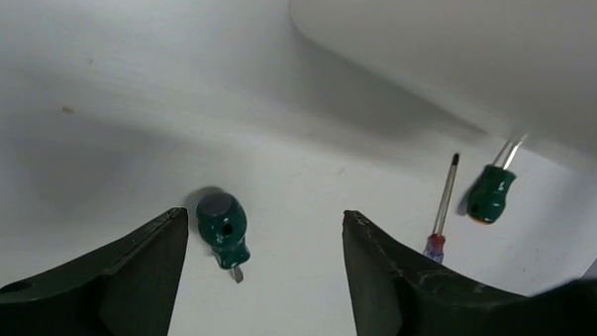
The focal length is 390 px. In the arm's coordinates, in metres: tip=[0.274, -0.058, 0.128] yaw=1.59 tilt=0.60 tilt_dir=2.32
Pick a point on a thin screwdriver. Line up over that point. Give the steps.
Thin screwdriver: at (436, 244)
Where the gripper would land: (185, 120)
Error right in the image ≈ 0.250 m
Error up in the image ≈ -0.181 m
Image right, in the arm's axes = (cos(yaw), sin(yaw)) = (cos(1.59), sin(1.59)) = (-0.019, 1.000)
Image up, in the arm's axes = (-sin(yaw), cos(yaw)) = (-1.000, -0.019)
Move = error right × image right + error up × image up = 0.250 × (-0.019, 1.000) + (-0.181) × (-1.000, -0.019) = (0.176, 0.253) m
Target = tip + move = (0.274, -0.058) + (0.176, 0.253) = (0.450, 0.195) m
Distance to move = √(0.176² + 0.253²) = 0.308 m
Lined up already (within 0.02 m)? 0.308 ≥ 0.02, so no
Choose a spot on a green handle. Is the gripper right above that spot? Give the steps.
Green handle: at (486, 197)
Where the gripper would land: (185, 120)
Error right in the image ≈ 0.290 m
Error up in the image ≈ -0.125 m
Image right, in the arm's axes = (cos(yaw), sin(yaw)) = (cos(1.59), sin(1.59)) = (-0.019, 1.000)
Image up, in the arm's axes = (-sin(yaw), cos(yaw)) = (-1.000, -0.019)
Move = error right × image right + error up × image up = 0.290 × (-0.019, 1.000) + (-0.125) × (-1.000, -0.019) = (0.119, 0.292) m
Target = tip + move = (0.274, -0.058) + (0.119, 0.292) = (0.393, 0.234) m
Distance to move = √(0.119² + 0.292²) = 0.315 m
Lined up (within 0.02 m)? 0.315 ≥ 0.02, so no
